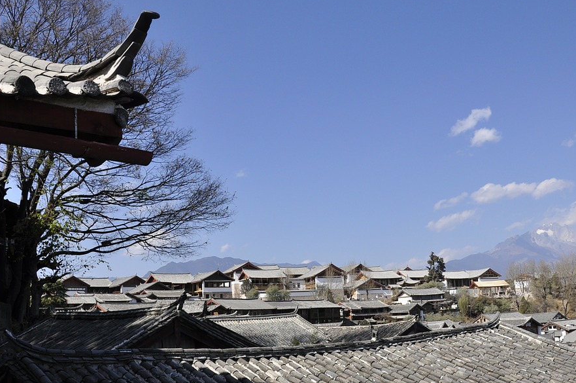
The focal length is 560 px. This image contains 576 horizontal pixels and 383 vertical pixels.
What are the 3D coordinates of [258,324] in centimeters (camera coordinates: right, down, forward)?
(-167, 762, 3226)

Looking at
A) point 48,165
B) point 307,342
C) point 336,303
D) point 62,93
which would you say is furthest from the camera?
point 336,303

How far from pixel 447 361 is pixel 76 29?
47.5 feet

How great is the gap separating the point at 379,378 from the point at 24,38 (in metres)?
14.0

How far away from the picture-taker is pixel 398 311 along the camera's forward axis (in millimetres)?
64690

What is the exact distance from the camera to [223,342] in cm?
1350

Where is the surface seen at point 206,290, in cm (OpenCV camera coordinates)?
(-1130, 1383, 7910)

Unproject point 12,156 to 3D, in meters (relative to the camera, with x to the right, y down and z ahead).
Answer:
(-7.65, -0.97, 15.98)

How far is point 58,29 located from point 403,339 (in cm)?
1361

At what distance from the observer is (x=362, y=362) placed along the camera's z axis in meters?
9.54

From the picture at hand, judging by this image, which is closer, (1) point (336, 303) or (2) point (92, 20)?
(2) point (92, 20)

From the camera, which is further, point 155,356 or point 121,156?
point 155,356

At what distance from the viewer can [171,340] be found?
1326 cm

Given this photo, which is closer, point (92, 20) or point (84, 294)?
point (92, 20)

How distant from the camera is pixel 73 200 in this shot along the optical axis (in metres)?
17.2

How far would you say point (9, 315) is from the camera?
17.4 metres

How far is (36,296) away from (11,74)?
1779 cm

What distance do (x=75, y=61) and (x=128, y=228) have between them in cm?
527

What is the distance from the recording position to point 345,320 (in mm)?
46347

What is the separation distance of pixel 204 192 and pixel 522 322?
1683 inches

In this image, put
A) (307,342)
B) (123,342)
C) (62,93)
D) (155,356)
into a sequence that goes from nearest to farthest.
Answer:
(62,93)
(155,356)
(123,342)
(307,342)

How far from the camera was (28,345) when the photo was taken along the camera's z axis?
679cm

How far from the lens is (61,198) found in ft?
56.4
